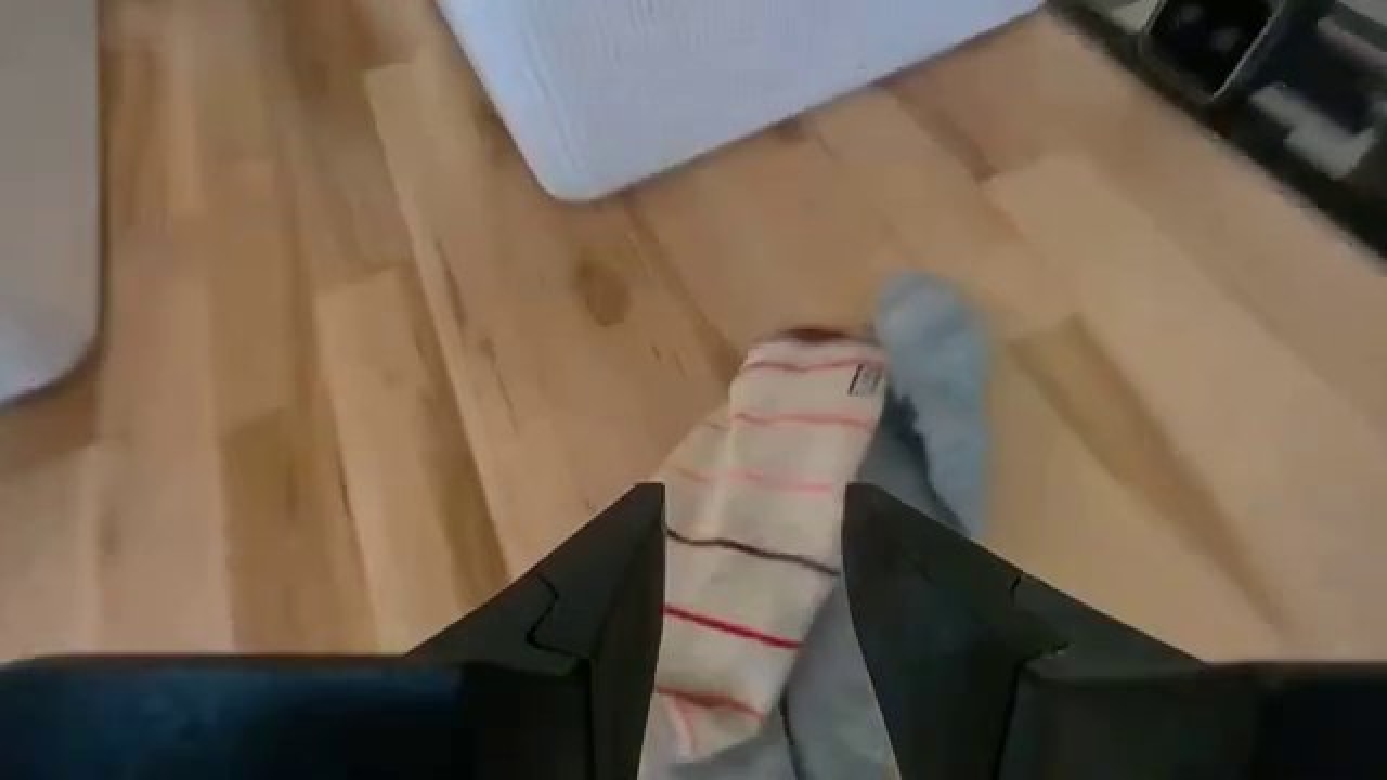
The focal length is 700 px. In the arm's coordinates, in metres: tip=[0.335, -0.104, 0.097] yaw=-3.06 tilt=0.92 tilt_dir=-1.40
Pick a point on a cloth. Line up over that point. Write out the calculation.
Cloth: pixel (811, 737)
Spot straight below the gripper: (780, 652)
Error right in the image: about 0.006 m
Error up in the image: about -0.020 m
Image right, in the arm's axes = (cos(yaw), sin(yaw)) = (cos(-3.06), sin(-3.06)) = (-0.997, -0.082)
Image up, in the arm's axes = (-sin(yaw), cos(yaw)) = (0.082, -0.997)
Move = error right * image right + error up * image up = 0.006 * (-0.997, -0.082) + (-0.020) * (0.082, -0.997) = (-0.008, 0.019) m
Target = tip + move = (0.335, -0.104) + (-0.008, 0.019) = (0.327, -0.085) m
Distance to move = sqrt((-0.008)^2 + 0.019^2) = 0.021 m
Lined up already (within 0.02 m)? 0.021 >= 0.02, so no
